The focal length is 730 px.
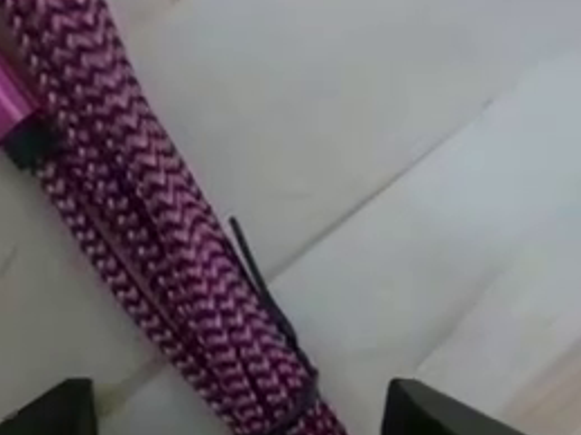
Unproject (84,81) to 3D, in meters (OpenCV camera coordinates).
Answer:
(-0.027, -0.017, 0.092)

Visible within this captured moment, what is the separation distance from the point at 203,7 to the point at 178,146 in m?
0.022

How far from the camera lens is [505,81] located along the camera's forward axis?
0.134 metres

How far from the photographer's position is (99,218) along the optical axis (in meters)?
0.099

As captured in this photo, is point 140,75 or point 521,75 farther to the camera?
point 521,75

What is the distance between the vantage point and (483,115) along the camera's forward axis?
0.433 feet

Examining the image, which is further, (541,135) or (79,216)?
(541,135)

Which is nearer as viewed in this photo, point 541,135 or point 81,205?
point 81,205

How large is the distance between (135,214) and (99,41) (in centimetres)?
2.3

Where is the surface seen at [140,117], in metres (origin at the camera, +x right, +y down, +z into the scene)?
(-0.020, -0.013, 0.095)

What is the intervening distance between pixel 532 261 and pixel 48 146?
3.39 inches

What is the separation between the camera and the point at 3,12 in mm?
91

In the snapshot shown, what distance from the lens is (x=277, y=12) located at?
118mm

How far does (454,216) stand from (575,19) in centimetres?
4.2

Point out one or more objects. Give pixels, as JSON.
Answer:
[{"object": "braided maroon-red cable", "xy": [162, 285]}]

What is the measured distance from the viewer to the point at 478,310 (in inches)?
5.14

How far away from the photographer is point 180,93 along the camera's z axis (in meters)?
0.111

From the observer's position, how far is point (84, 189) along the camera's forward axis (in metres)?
0.097
